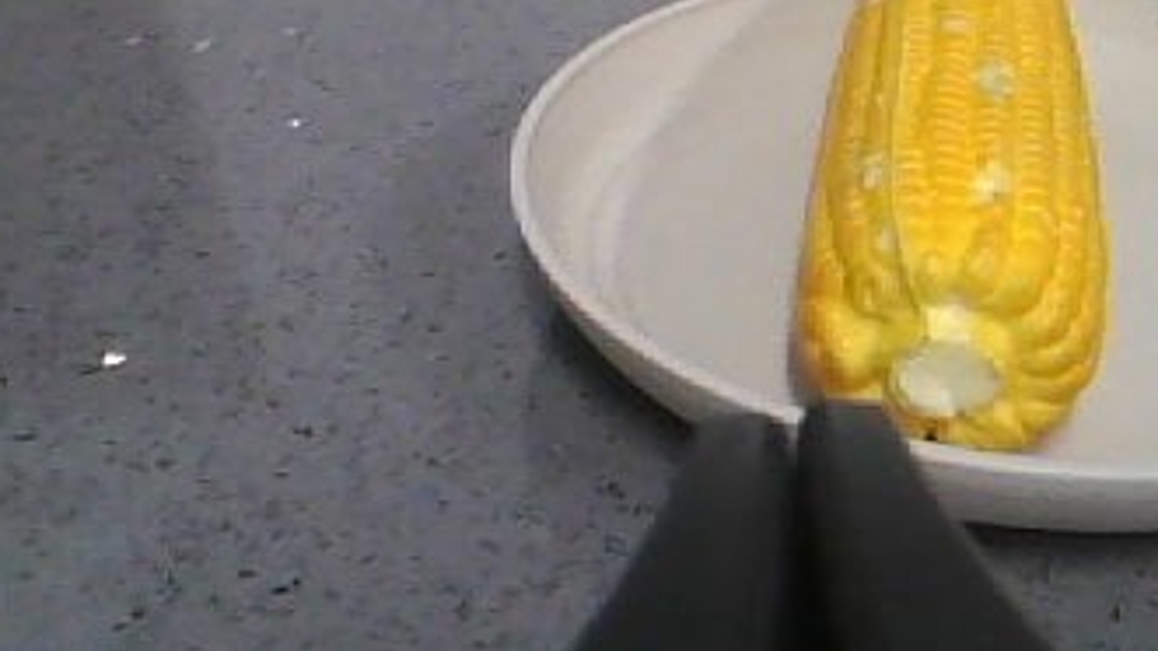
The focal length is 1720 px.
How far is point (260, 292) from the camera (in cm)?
32.6
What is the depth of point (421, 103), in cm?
39.9
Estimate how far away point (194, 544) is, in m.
0.265
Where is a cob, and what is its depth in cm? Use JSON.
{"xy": [953, 243], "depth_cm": 26.7}
